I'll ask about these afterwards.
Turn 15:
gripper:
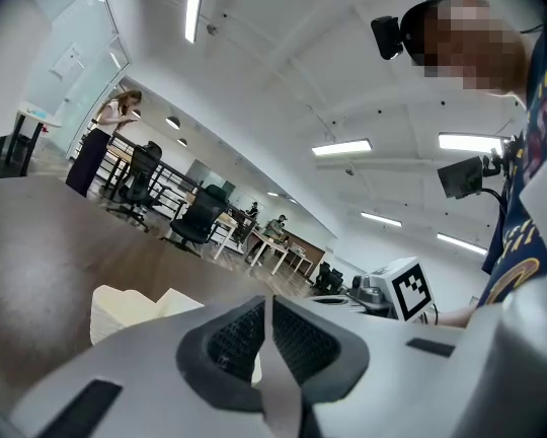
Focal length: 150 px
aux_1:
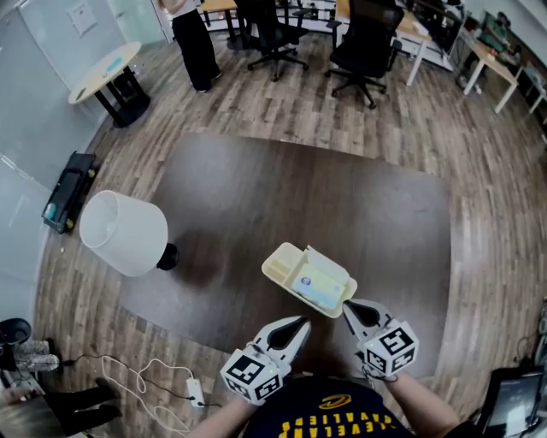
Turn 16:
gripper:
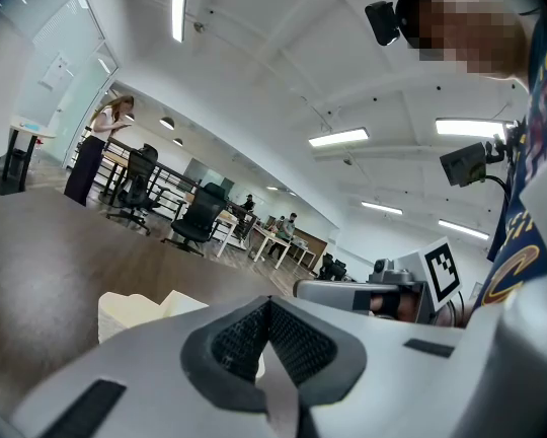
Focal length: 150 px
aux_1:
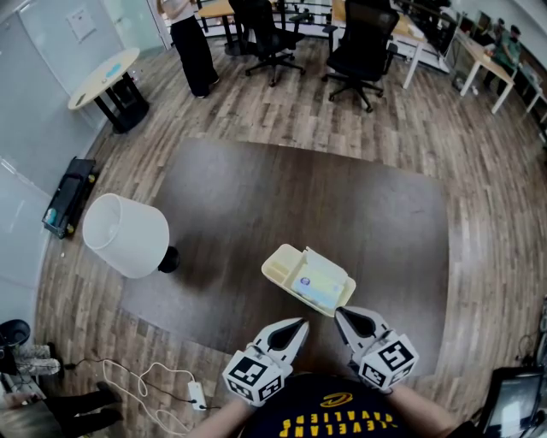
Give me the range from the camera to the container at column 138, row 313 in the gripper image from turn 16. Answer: 0.6ft.
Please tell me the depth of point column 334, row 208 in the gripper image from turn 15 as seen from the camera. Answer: It's about 18.7ft away.
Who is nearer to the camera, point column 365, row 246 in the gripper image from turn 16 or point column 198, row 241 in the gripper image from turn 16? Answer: Point column 198, row 241 in the gripper image from turn 16 sits closer.
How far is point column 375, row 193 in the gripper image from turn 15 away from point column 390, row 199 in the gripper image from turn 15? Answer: About 1.5ft, straight-line.
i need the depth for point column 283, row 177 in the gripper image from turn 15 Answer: That's 13.8ft.
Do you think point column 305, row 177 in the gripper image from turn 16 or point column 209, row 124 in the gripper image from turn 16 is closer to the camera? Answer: Point column 209, row 124 in the gripper image from turn 16 is closer to the camera.
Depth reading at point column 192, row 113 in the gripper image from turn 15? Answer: It's roughly 8.9ft from the lens.
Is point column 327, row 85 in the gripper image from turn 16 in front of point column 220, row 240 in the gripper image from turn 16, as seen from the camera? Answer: yes
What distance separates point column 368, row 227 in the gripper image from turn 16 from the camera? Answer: 17.3ft, roughly.
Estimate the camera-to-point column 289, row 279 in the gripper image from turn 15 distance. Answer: Approximately 14.6ft.
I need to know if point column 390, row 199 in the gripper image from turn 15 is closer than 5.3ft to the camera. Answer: no
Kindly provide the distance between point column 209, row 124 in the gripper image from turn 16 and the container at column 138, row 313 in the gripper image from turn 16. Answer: The distance is about 12.4ft.
